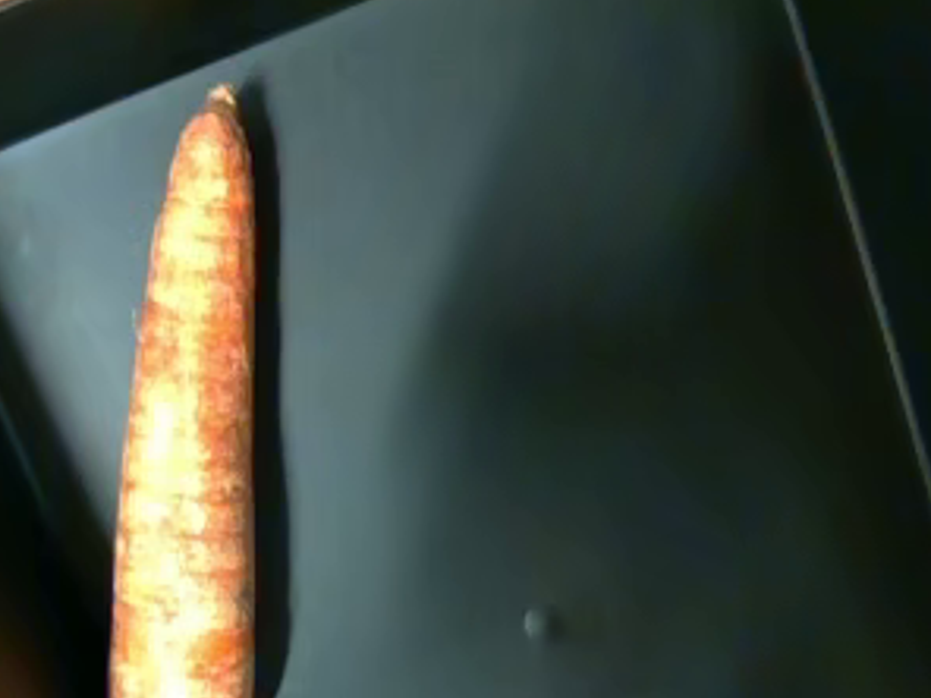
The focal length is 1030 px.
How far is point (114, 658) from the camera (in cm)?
19.0
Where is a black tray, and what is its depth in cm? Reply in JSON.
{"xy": [586, 416], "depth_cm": 20.2}
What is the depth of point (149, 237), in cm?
19.5
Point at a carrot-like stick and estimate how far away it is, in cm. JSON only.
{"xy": [180, 674], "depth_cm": 18.3}
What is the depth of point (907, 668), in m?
0.214
